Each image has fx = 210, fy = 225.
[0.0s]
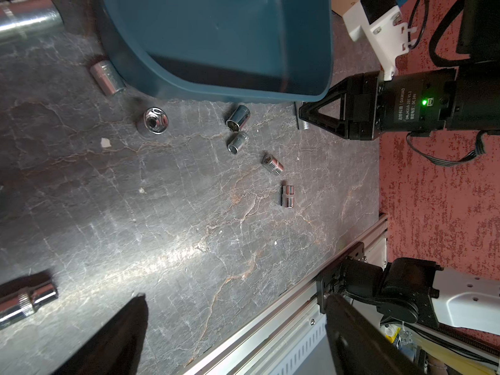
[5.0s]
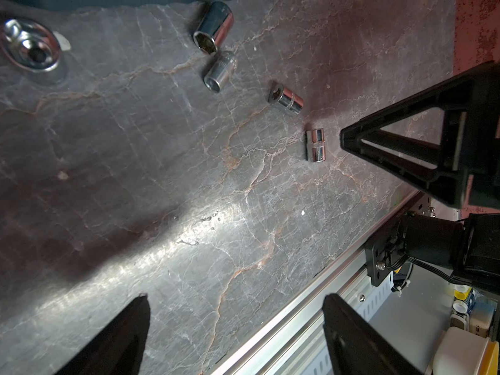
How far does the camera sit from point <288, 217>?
21.2 cm.

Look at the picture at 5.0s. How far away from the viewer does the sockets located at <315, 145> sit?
20.9 cm.

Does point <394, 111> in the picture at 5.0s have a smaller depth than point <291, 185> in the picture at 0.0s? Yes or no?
Yes.

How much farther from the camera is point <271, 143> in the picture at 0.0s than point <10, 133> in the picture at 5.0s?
19.6 cm.

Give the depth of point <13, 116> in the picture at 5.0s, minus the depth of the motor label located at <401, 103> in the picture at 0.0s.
-13.8 cm.

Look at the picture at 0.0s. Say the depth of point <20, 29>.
11.1 cm.

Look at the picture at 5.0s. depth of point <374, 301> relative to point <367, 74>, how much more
6.8 cm.

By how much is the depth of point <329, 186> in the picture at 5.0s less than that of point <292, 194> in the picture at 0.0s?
5.8 cm.

